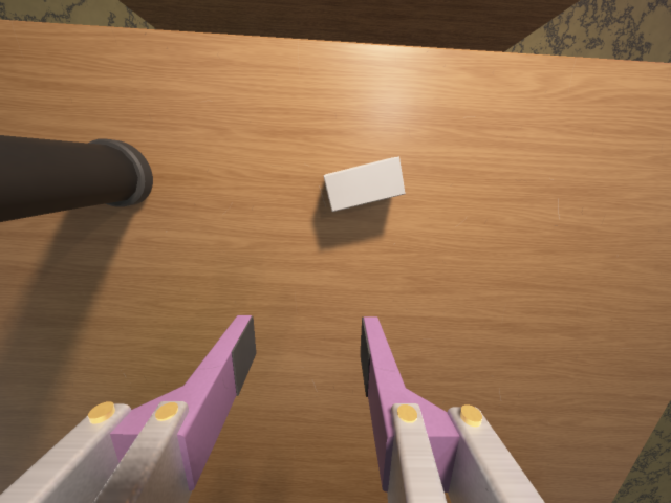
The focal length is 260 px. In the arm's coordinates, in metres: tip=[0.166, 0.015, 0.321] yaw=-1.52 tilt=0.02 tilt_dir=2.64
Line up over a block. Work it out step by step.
Block: pixel (365, 183)
Where the gripper would land: (328, 213)
Offset right in the image ≈ 0.045 m
Offset up in the image ≈ 0.048 m
Image right, in the arm's axes = (cos(yaw), sin(yaw)) = (cos(-1.52), sin(-1.52)) = (0.051, -0.999)
Image up, in the arm's axes = (-sin(yaw), cos(yaw)) = (0.999, 0.051)
Move = offset right * image right + offset up * image up = 0.045 * (0.051, -0.999) + 0.048 * (0.999, 0.051) = (0.050, -0.043) m
Goal = tip + move = (0.166, 0.015) + (0.050, -0.043) = (0.216, -0.028) m
Length of the move = sqrt(0.050^2 + (-0.043)^2) = 0.066 m
Lined up to begin with (within 0.02 m)? 0.066 >= 0.02, so no
